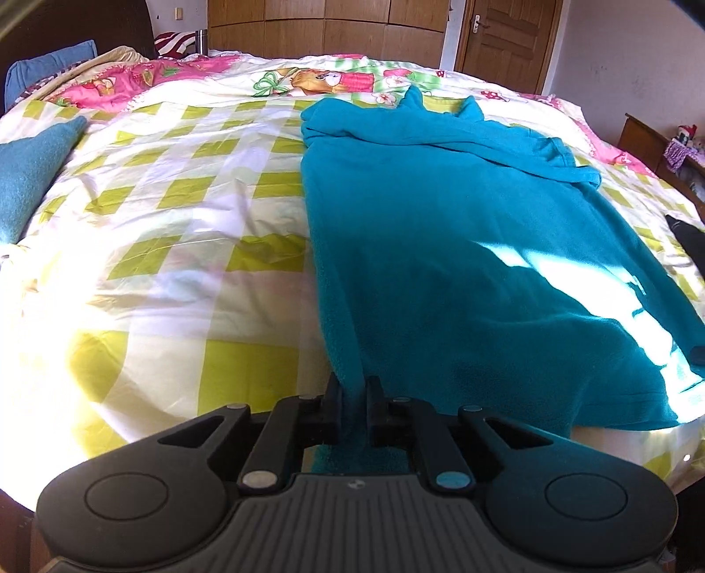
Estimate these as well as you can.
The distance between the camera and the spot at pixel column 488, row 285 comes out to 21.3 centimeters.
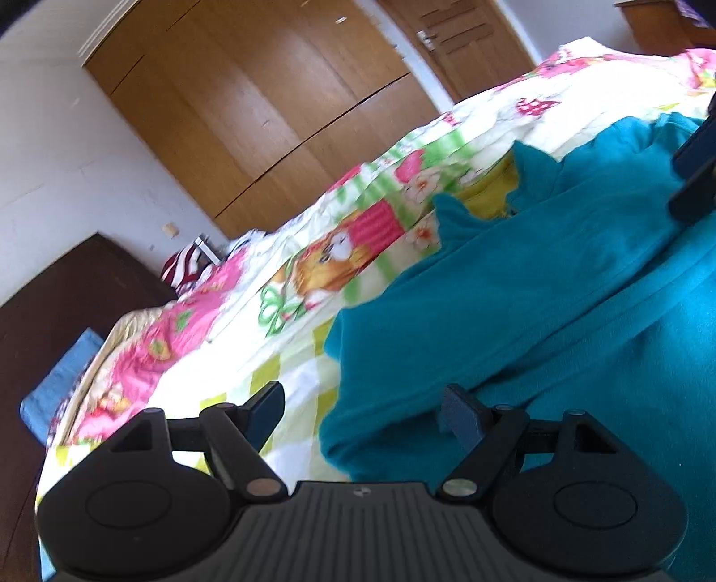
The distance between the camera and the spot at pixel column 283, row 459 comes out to 26.9 centimeters.
